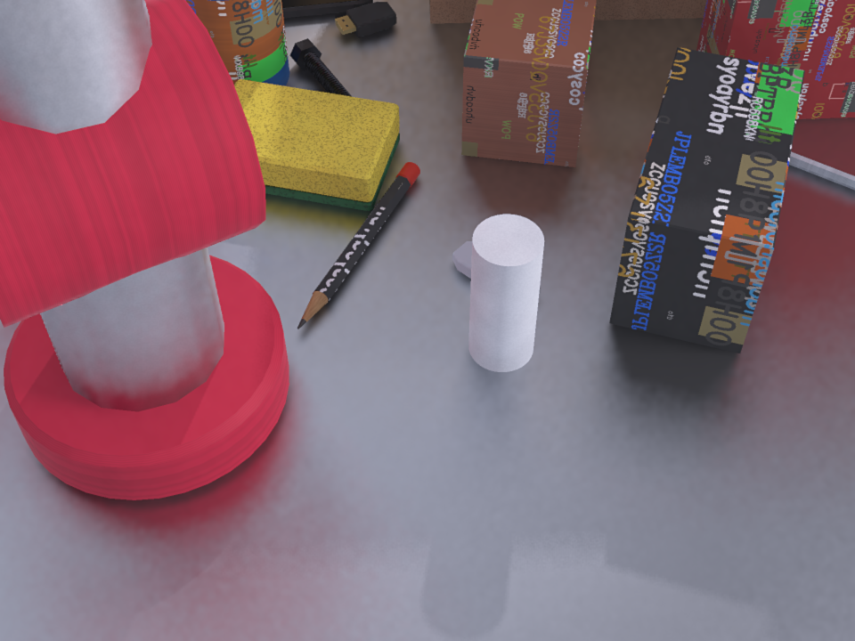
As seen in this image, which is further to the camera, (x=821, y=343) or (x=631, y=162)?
(x=631, y=162)

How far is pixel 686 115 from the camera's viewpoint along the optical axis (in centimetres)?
59.2

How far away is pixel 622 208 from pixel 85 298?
12.33 inches

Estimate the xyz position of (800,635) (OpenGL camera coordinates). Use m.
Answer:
(0.157, -0.132, -0.499)

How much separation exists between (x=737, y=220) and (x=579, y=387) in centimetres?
11.1

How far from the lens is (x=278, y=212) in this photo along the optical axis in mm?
660

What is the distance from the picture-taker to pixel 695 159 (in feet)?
1.875

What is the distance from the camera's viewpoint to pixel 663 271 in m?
0.567

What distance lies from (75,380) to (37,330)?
1.90 inches

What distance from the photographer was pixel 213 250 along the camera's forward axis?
642 millimetres

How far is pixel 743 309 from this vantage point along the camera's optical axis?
570mm

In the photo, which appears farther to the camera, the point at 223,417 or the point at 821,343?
the point at 821,343

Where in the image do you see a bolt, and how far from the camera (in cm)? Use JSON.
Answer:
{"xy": [316, 67], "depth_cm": 72.4}

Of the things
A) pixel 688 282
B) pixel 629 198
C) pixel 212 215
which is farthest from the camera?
pixel 629 198

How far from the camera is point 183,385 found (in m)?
0.532

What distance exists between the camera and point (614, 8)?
0.764 m

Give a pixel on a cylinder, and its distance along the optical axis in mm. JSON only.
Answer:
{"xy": [504, 291], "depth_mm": 542}

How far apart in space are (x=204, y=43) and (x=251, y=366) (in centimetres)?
16.6

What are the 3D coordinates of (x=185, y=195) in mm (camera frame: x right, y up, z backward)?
(-90, 46, -439)
